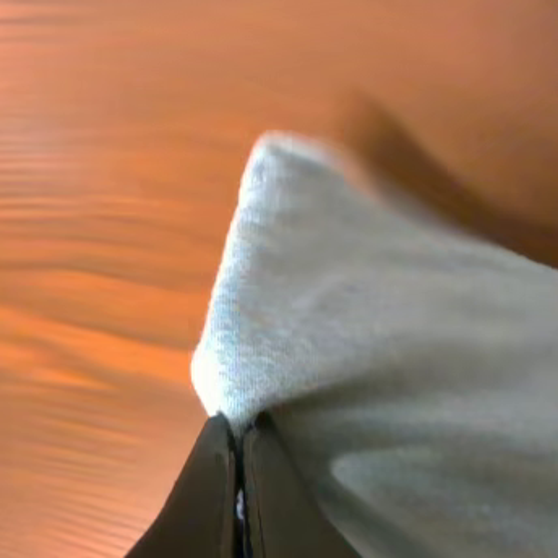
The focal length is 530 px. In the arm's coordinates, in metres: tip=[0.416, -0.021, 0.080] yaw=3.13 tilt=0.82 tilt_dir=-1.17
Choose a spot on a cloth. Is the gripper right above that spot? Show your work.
Cloth: at (516, 417)
Spot straight below the gripper: (339, 444)
Error right in the image ≈ 0.053 m
Error up in the image ≈ 0.008 m
Image right, in the arm's axes = (cos(yaw), sin(yaw)) = (cos(3.13), sin(3.13)) = (-1.000, 0.012)
Image up, in the arm's axes = (-sin(yaw), cos(yaw)) = (-0.012, -1.000)
Move = error right * image right + error up * image up = 0.053 * (-1.000, 0.012) + 0.008 * (-0.012, -1.000) = (-0.053, -0.007) m
Target = tip + move = (0.416, -0.021) + (-0.053, -0.007) = (0.363, -0.028) m
Distance to move = sqrt((-0.053)^2 + (-0.007)^2) = 0.053 m
Lined up (within 0.02 m)? 0.053 >= 0.02, so no
